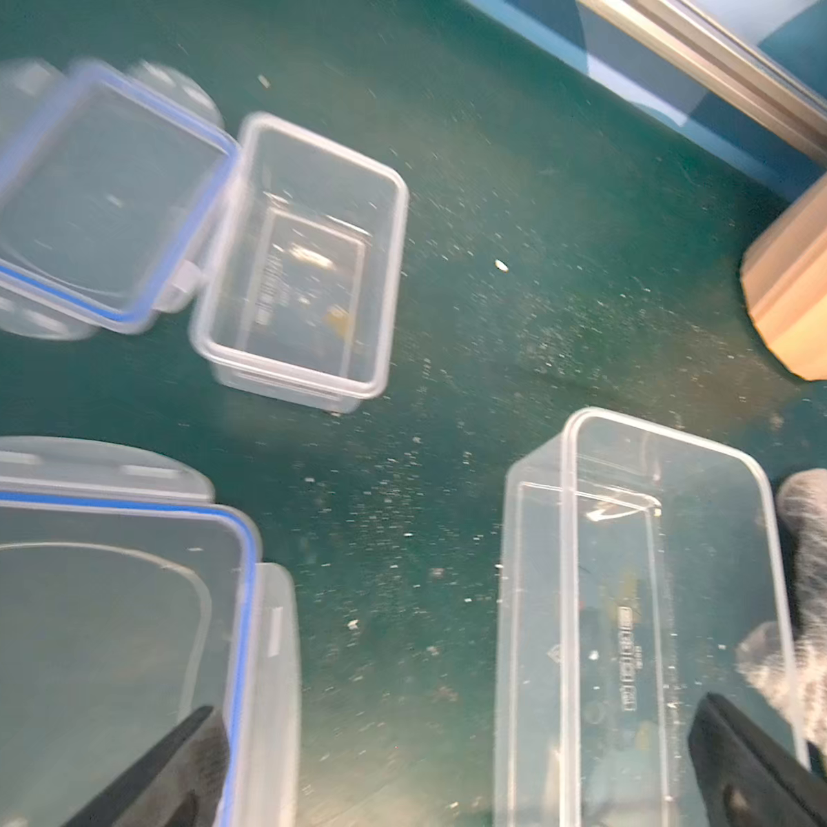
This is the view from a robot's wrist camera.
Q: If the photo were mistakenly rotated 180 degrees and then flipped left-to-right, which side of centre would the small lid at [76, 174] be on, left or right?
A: Left
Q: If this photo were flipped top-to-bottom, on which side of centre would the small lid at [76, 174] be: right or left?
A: Left
